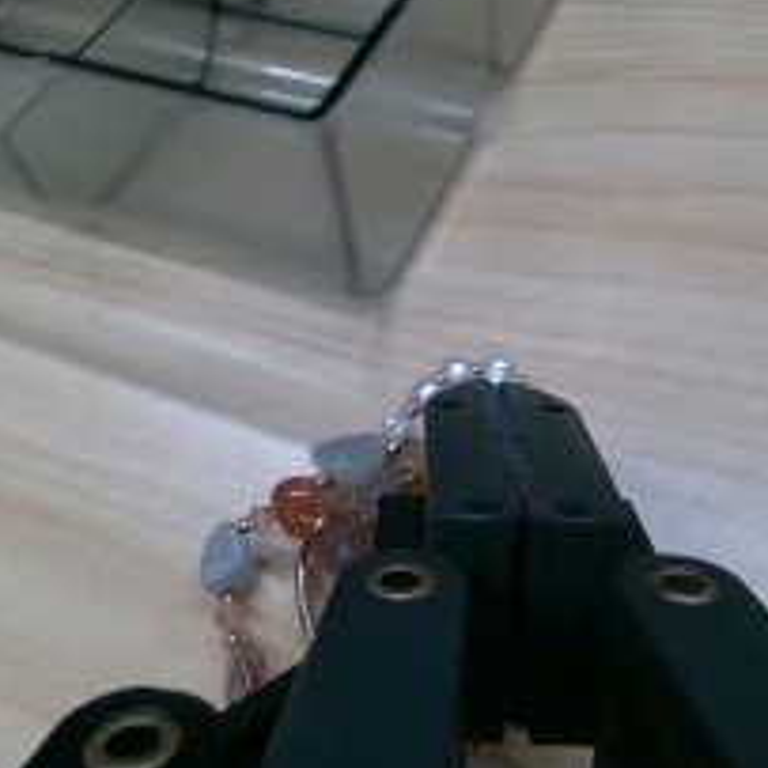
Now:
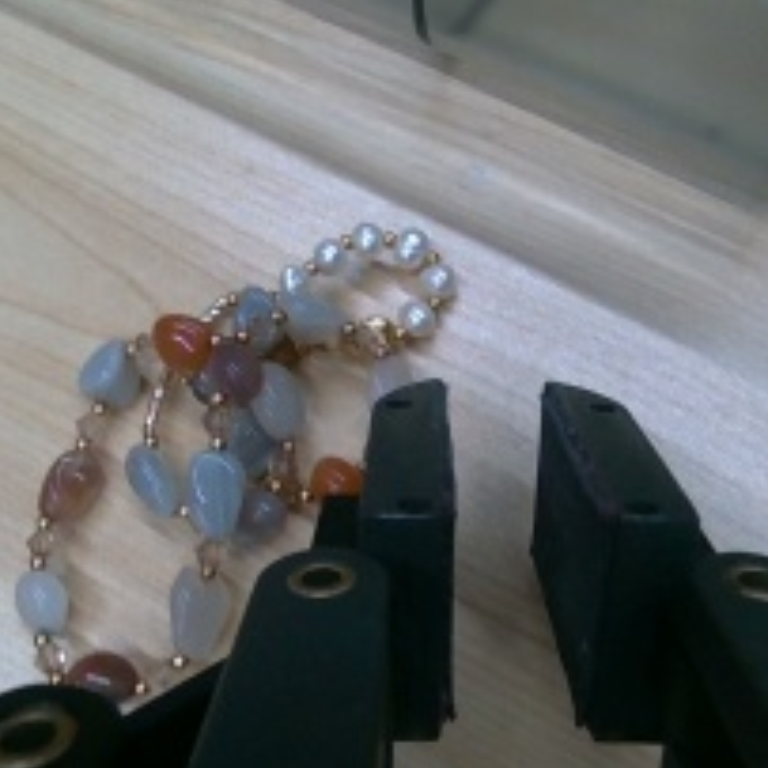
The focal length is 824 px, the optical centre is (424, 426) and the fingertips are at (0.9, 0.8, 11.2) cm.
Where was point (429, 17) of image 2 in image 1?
[49, 187]
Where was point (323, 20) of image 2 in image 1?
out of view
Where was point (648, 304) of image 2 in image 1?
[260, 409]
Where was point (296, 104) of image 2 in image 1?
out of view
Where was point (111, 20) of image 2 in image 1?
out of view
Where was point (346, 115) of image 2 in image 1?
out of view
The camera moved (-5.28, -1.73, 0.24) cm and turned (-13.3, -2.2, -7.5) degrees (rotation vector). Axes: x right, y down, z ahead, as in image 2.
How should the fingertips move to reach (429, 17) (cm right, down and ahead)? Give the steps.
Same point in image 1: (49, 187)
Lens distortion: small
Without the rotation = (49, 187) rotated by (13.3, 2.2, 7.5) degrees = (99, -85)
Shift in x = 99 - 429 = -330 px
Pixels from centre = 99 - 424 = -325 px
Depth = (focal length * move right - pixels from centre * move ahead) / shift = (824 * (-5.28) - (-325) * 0.24) / (-330) = (-4350.72 - (-78)) / (-330) = -4272.72 / (-330) = 12.9 cm
Right of the camera = (x - centre x) * depth / focal length = (429 - 424) * 12.9 / 824 = 0.1 cm
Down from the camera = (y - centre y) * depth / focal length = (17 - 426) * 12.9 / 824 = -6.4 cm
Offset = (right, down, depth) - fingertips = (0.1, -6.4, 12.9) - (0.9, 0.8, 11.2) = (-0.8, -7.2, 1.7) cm
Between the fingers? no
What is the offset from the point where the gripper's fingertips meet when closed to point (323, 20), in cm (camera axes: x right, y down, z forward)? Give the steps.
Same point in image 1: out of view, so can't triangulate
Depth by eye ~ 14.6 cm
Right of the camera = (x - centre x) * depth / focal length = (323 - 424) * 14.6 / 824 = -1.8 cm
Down from the camera = (y - centre y) * depth / focal length = (20 - 426) * 14.6 / 824 = -7.2 cm
Offset = (right, down, depth) - fingertips = (-1.8, -7.2, 14.6) - (0.9, 0.8, 11.2) = (-2.7, -8.0, 3.4) cm
Between the fingers? no
